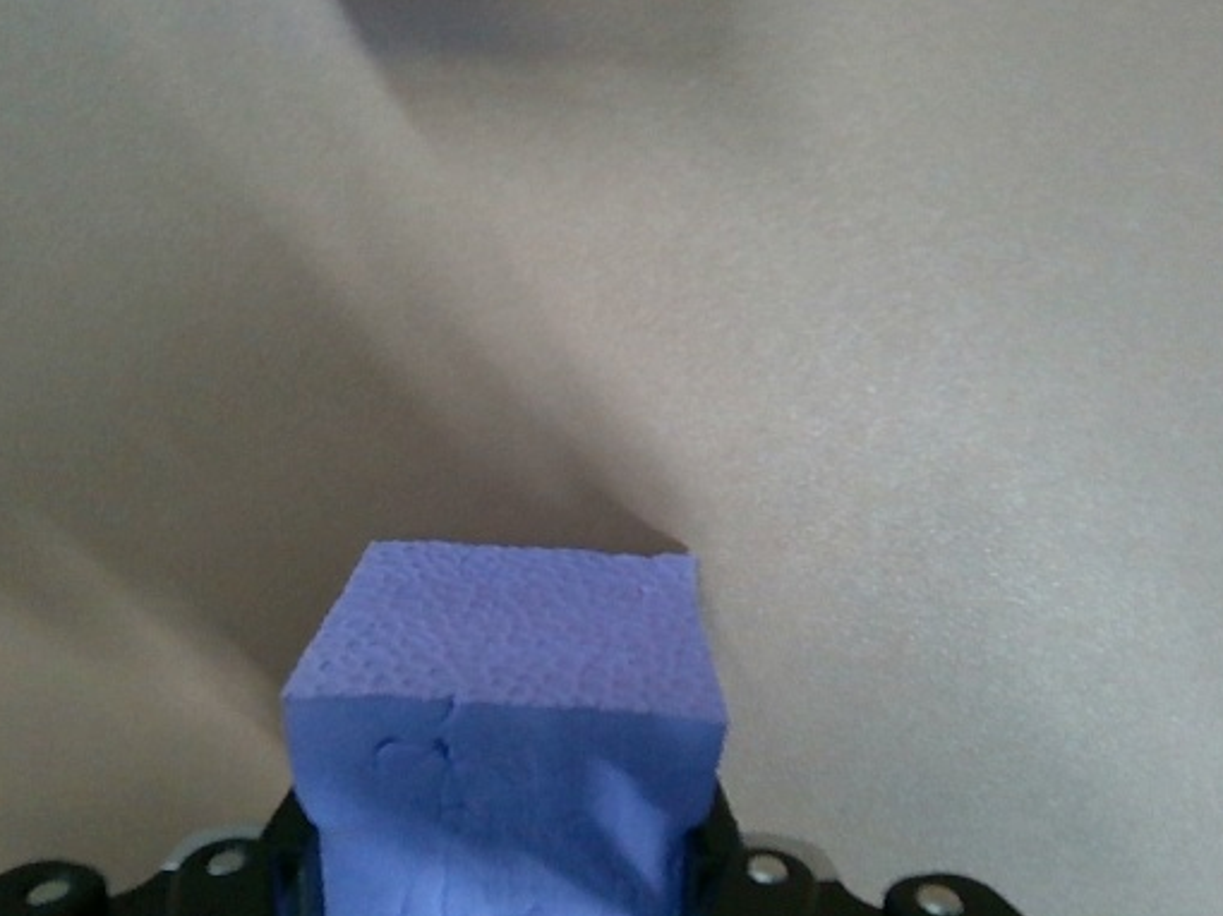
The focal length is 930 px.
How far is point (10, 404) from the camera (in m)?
0.170
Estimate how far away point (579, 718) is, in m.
0.114
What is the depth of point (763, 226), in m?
0.159
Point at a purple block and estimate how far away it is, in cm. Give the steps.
Pixel: (504, 715)
Edges: (296, 785), (713, 785)
Apparent size = 713 − 296 = 417 px
Actual size ≈ 5.3 cm
Depth = focal length × actual size ÷ apparent size = 930 × 5.3 ÷ 417 = 11.8 cm
